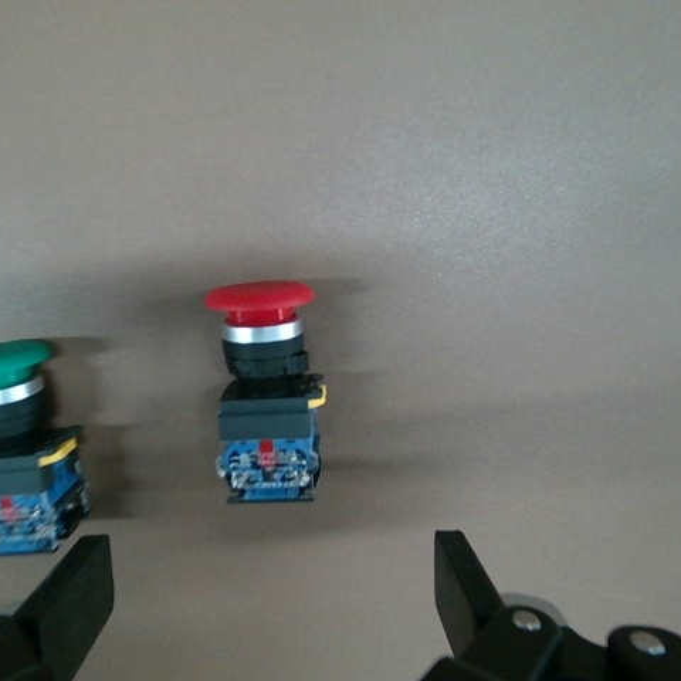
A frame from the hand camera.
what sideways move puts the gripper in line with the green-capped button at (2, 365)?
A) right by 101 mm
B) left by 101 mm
B)
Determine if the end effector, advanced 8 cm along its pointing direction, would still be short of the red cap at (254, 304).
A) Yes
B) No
B)
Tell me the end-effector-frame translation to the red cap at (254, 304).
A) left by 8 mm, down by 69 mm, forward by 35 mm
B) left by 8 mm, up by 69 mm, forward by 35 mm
B)
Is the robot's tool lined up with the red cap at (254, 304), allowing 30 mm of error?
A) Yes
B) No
B)
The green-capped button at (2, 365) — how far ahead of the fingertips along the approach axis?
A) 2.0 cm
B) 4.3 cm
B)
